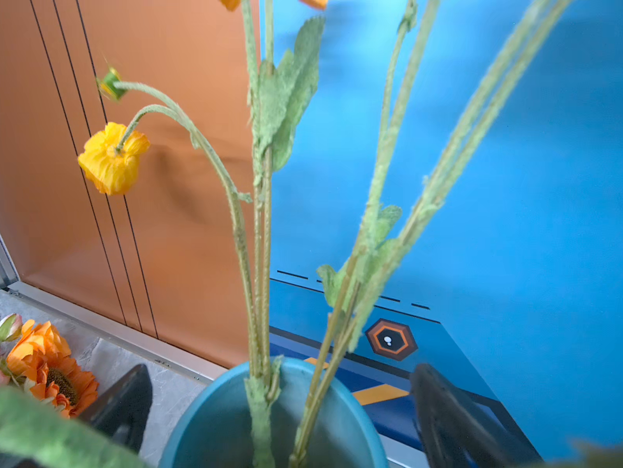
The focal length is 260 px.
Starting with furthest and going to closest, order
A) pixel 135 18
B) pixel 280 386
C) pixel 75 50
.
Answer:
1. pixel 75 50
2. pixel 135 18
3. pixel 280 386

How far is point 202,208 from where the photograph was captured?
0.28 m

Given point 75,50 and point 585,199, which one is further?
point 75,50

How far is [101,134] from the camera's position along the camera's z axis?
20.9 centimetres

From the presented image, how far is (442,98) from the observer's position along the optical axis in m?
0.19

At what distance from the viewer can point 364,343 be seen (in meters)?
0.29

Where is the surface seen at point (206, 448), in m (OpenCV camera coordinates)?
(-0.042, 0.080, 0.102)

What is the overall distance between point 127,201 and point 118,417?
31.5cm

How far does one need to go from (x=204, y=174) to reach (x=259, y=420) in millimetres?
224

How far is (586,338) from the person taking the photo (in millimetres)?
224

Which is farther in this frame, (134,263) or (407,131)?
(134,263)

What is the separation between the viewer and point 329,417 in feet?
0.34

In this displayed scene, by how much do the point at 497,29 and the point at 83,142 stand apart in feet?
1.38

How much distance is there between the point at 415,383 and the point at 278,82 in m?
0.12

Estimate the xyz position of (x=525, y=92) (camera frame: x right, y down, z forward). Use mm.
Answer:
(131, -82, 177)

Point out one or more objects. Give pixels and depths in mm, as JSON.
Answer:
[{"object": "drooping yellow poppy", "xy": [114, 158], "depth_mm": 208}]

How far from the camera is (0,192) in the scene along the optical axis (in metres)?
0.40

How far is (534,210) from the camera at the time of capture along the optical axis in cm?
20.1
